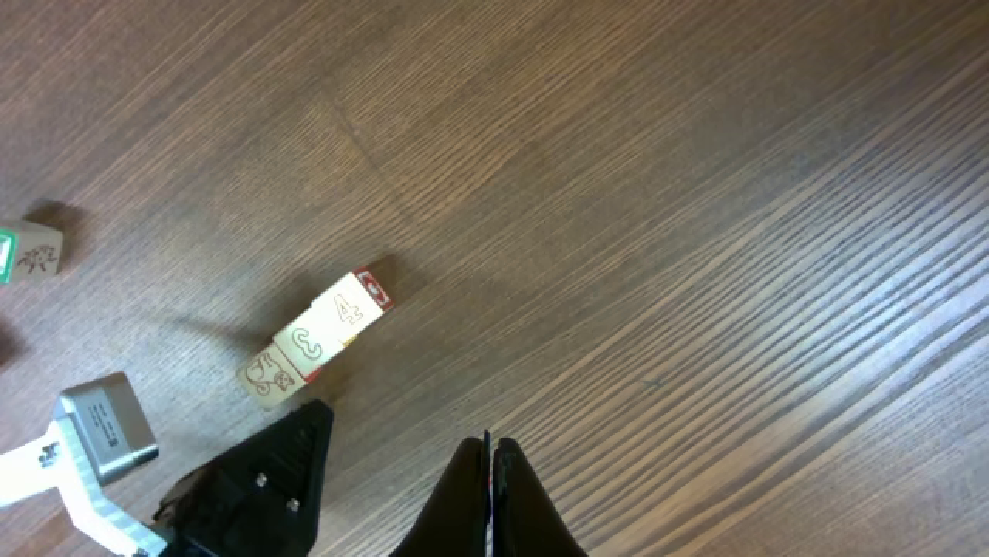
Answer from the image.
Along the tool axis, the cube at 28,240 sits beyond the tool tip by 19.4 cm.
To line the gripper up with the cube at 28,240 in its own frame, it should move 26.6 cm left and 2.8 cm down.
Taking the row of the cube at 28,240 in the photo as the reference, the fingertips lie below it.
